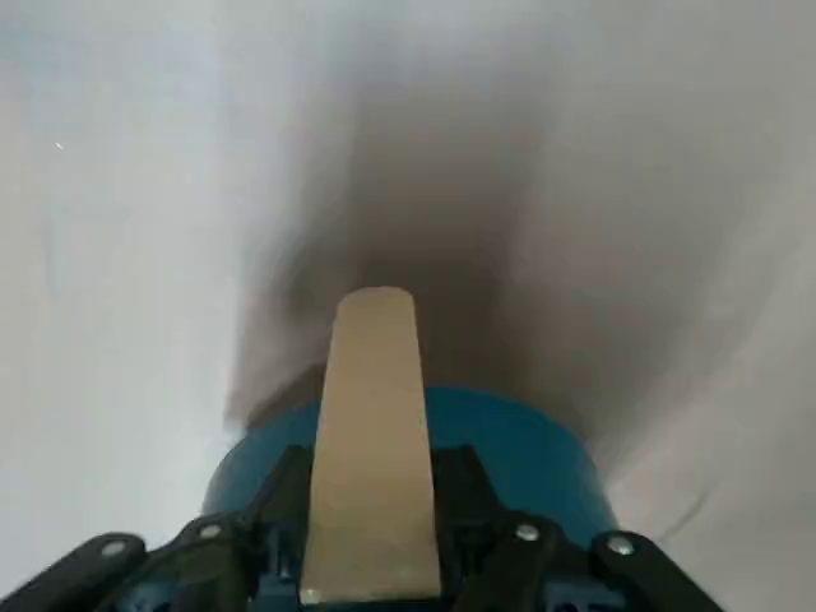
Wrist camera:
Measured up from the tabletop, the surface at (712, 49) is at 0.000 m.
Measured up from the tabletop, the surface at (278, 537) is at 0.145 m.
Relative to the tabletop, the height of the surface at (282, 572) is 0.149 m.
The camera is 0.208 m above the tabletop.
